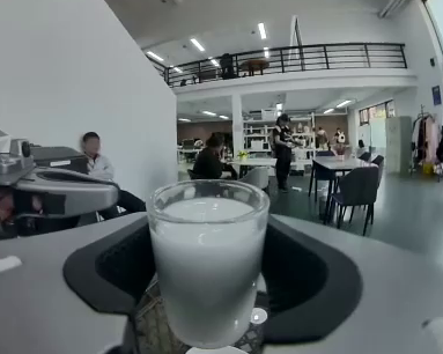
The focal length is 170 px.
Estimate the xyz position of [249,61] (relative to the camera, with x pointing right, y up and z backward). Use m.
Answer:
(0.795, 3.055, -3.978)

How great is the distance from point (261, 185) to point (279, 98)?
177.33 inches

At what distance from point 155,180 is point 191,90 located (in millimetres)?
2900

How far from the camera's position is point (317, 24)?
331.5cm

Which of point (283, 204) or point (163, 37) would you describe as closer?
point (283, 204)

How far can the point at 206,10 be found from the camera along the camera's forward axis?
3.641m

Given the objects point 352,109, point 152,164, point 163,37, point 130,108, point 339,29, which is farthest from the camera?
point 352,109

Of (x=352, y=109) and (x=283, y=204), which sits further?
(x=352, y=109)

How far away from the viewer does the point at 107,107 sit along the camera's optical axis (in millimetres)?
1701

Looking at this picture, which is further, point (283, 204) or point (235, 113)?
point (235, 113)

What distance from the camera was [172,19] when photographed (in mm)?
3942

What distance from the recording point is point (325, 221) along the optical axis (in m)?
2.008

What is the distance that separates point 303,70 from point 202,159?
12.252 feet

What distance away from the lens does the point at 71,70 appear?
116.3 cm

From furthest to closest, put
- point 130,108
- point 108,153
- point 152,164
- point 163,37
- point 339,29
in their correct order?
point 163,37, point 339,29, point 152,164, point 130,108, point 108,153

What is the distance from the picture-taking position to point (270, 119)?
4147 mm

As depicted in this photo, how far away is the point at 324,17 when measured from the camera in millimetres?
3156

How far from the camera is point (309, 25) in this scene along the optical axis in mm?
3384

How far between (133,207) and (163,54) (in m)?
6.848

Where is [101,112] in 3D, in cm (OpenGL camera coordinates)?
(-138.6, 66.8, -164.1)

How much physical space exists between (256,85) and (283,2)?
274.4cm

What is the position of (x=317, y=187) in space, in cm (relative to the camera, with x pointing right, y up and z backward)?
(168.7, -25.2, -294.6)

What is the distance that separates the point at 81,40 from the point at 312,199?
3.865 metres
